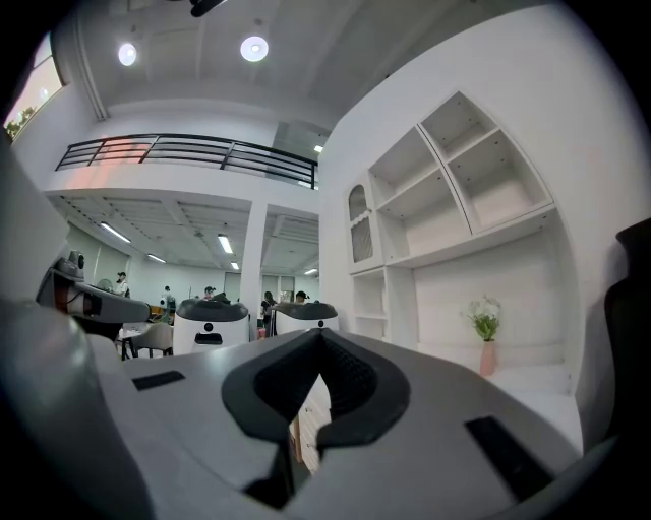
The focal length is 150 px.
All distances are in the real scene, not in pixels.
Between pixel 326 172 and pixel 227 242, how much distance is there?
247.1 centimetres

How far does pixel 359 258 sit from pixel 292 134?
396.7 cm

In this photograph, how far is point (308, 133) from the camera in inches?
126.71

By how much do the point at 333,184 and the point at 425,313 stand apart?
185.9 centimetres

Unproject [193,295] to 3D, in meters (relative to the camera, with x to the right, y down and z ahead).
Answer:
(-4.977, 1.441, 4.764)

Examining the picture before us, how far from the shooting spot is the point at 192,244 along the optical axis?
361.0 centimetres

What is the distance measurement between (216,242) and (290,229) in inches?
90.15

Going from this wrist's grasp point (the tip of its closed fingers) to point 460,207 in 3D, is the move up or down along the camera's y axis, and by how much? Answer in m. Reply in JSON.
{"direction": "up", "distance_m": 0.228}

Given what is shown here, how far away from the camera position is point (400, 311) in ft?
2.28

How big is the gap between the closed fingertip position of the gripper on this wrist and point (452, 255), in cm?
74.3

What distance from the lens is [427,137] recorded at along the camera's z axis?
517 millimetres

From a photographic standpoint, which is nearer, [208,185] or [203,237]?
[208,185]

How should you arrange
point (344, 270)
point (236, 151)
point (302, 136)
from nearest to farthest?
point (344, 270) < point (236, 151) < point (302, 136)

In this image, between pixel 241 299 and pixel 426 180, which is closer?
pixel 426 180

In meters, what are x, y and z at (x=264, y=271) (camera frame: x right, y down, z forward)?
(-2.229, 0.538, 5.593)

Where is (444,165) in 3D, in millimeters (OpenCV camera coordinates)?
(481, -371, 466)

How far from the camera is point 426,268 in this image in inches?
29.51

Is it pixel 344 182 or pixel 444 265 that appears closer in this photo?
pixel 444 265

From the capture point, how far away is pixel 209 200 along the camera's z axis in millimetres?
1816

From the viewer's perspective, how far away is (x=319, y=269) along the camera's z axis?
6.704 feet

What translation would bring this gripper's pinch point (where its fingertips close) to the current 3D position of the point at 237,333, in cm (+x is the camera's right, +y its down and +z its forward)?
(-56.0, 44.9, 76.5)

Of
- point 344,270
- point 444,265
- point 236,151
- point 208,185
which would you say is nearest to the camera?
point 444,265

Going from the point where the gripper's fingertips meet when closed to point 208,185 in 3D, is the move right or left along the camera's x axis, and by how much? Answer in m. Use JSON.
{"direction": "left", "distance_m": 1.563}

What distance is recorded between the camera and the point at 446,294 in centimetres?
63.1

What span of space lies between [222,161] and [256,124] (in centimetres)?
170.1

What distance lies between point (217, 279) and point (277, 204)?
16.562 ft

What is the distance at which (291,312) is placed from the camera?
3.726ft
